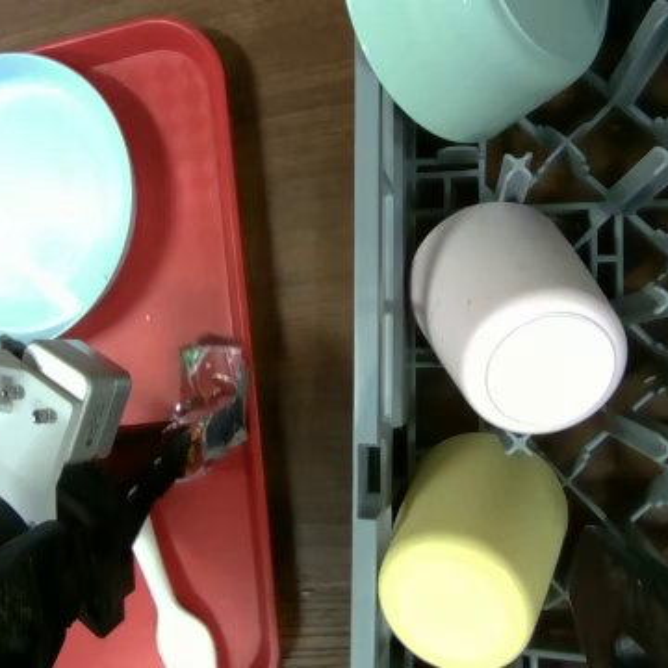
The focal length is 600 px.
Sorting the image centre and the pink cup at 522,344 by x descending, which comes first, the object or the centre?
the object
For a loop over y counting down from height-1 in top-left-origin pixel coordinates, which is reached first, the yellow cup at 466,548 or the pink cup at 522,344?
the yellow cup
